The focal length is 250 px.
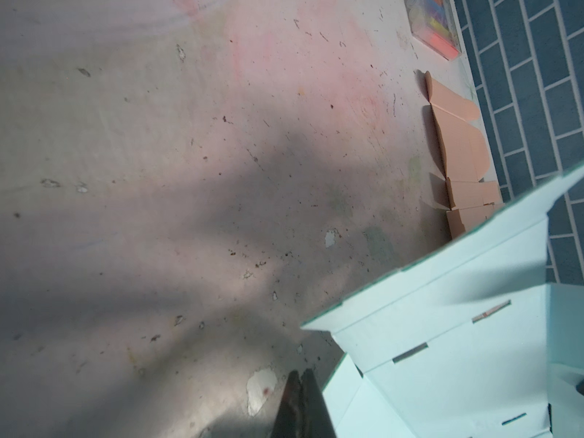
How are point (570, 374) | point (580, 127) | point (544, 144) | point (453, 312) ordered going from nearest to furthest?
point (453, 312) → point (570, 374) → point (580, 127) → point (544, 144)

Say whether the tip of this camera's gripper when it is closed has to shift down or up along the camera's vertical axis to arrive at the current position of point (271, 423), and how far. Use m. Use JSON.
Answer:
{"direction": "down", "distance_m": 0.047}

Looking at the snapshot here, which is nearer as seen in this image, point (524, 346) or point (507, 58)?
point (524, 346)

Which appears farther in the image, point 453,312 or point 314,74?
point 314,74

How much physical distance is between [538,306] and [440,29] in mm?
417

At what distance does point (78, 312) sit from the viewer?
0.312 feet

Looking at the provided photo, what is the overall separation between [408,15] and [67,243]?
451 mm

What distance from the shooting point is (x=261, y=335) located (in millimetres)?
136

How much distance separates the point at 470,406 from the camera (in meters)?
0.159

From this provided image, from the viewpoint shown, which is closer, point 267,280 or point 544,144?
point 267,280

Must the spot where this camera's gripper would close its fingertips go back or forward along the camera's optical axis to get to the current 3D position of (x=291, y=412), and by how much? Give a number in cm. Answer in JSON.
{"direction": "back", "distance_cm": 2.2}

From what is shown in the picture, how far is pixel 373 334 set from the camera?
0.386 feet

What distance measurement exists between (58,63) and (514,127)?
74.0 centimetres

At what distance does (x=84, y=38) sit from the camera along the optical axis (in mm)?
118

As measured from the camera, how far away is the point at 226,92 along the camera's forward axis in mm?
156

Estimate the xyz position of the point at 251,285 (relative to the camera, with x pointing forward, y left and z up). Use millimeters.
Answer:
(139, 23, -36)

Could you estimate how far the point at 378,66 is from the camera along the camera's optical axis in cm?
27.9

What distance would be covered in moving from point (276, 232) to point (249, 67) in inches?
4.07

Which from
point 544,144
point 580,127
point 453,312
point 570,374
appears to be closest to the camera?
point 453,312

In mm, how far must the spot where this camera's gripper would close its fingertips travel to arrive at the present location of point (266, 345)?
50

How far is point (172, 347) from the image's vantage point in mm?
110

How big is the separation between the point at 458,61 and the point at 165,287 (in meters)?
0.613

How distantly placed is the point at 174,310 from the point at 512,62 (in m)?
0.752

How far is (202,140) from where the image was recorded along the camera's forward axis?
140 mm

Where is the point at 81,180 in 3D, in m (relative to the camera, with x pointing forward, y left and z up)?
(0.106, 0.087, 0.015)

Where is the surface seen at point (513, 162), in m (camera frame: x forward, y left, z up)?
(0.552, -0.503, 0.118)

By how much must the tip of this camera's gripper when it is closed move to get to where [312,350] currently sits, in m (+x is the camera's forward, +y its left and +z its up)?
(0.064, -0.012, -0.022)
